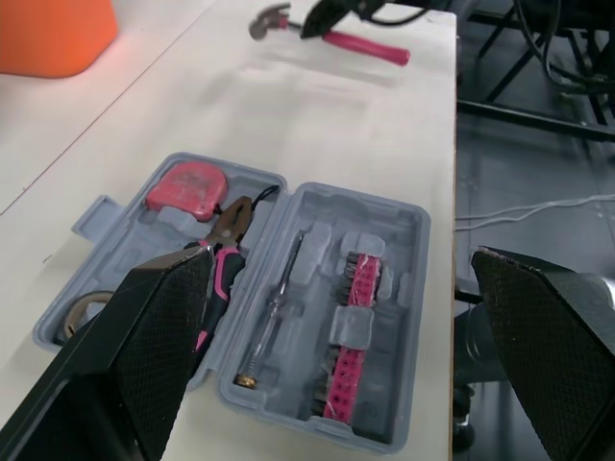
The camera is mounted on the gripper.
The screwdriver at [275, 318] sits 26.9 cm from the camera.
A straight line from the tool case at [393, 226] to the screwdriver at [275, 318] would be 13.1 cm long.
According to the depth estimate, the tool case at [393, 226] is 32.8 cm from the camera.
